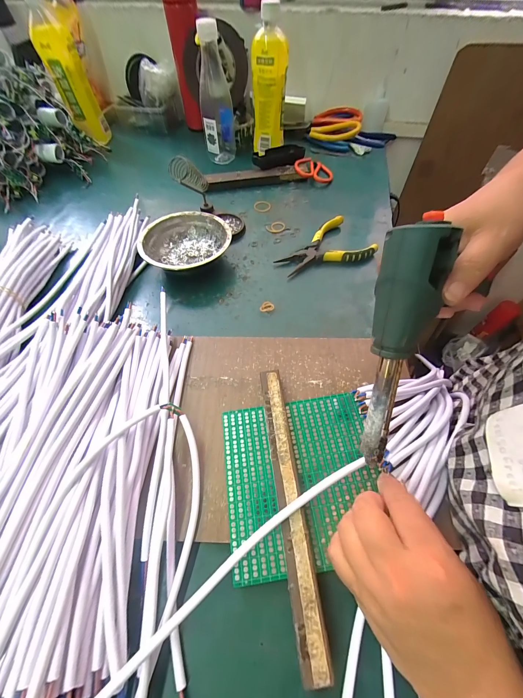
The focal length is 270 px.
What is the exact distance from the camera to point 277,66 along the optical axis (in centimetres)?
42.7

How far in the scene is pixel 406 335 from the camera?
17.9cm

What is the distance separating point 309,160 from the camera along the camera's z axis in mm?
523

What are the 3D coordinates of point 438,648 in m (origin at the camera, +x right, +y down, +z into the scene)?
(0.096, 0.162, 0.145)

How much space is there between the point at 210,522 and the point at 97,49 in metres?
0.979

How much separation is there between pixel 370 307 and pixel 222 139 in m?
0.491

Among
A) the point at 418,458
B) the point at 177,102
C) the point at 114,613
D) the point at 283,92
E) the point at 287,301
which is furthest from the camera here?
the point at 177,102

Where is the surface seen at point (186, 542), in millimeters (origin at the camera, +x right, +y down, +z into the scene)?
(-61, 156, 214)

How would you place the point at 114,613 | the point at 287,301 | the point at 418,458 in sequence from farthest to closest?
the point at 287,301
the point at 418,458
the point at 114,613

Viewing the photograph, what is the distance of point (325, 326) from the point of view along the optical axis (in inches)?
13.60

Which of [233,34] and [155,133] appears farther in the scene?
[155,133]

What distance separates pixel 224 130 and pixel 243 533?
2.233ft

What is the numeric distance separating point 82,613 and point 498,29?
2.944ft

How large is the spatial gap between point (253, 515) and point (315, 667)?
9.2 centimetres

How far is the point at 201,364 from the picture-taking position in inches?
11.95

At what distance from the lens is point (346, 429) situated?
0.848 feet

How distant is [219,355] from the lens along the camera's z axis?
1.015 feet

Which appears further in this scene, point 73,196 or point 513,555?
point 73,196

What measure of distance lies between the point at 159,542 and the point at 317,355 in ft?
0.753

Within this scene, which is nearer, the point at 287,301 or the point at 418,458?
the point at 418,458

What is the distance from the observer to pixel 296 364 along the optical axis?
304 mm

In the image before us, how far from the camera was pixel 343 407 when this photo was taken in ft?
0.885

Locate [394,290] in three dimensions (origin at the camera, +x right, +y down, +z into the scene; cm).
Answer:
(8.6, -3.8, 17.3)
